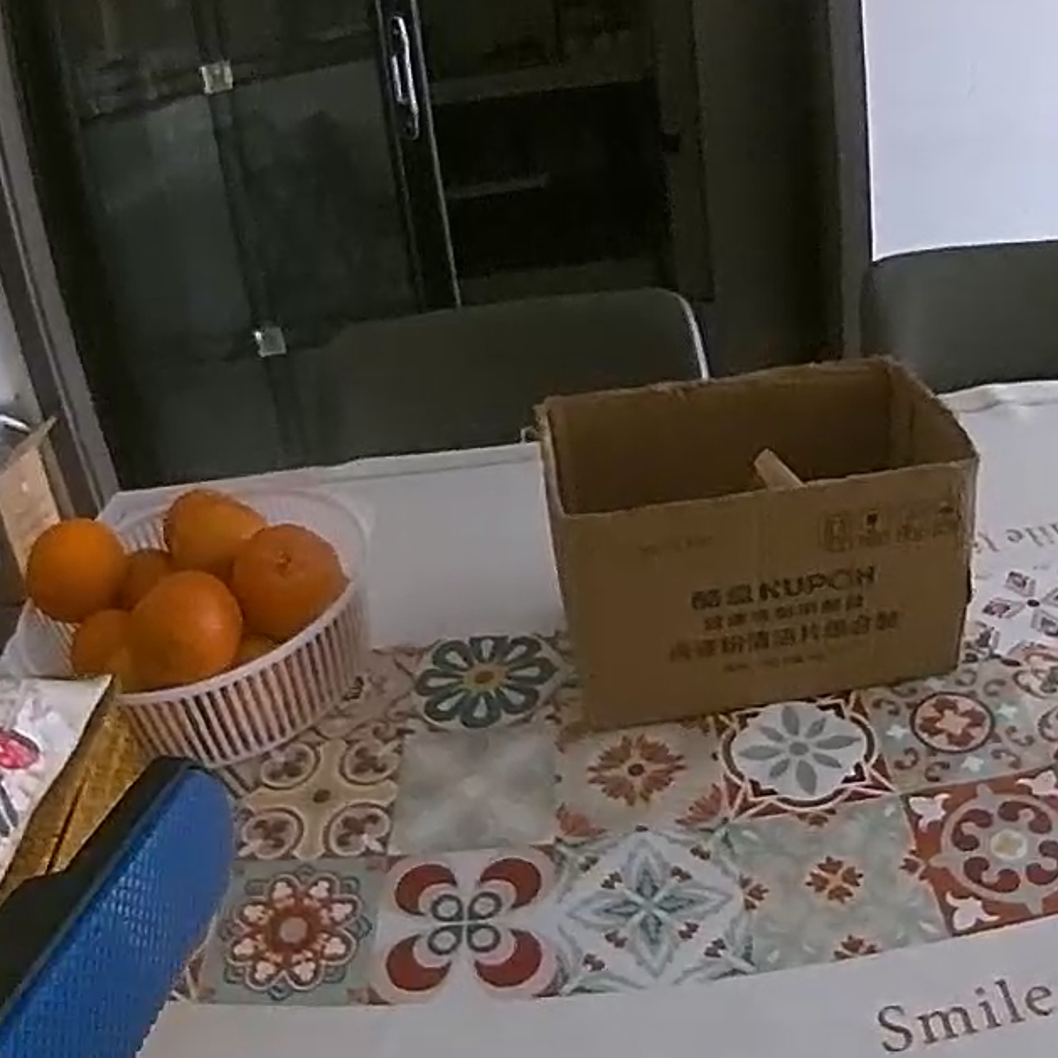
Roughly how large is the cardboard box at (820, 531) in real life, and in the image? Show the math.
True size ≈ 22.8 cm
Edges: (556, 566), (972, 512)
Apparent size = sqrt((972 - 556)^2 + (566 - 512)^2) = 419 px
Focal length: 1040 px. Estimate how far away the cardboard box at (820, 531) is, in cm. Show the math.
Depth = focal length * true size / apparent size = 1040 * 22.8 / 419 = 56.6 cm
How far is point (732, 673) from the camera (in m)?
0.587
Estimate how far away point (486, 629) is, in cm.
69.8
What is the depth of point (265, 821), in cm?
54.7
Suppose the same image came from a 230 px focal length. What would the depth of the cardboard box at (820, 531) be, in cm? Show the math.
Depth = focal length * true size / apparent size = 230 * 22.8 / 419 = 12.5 cm
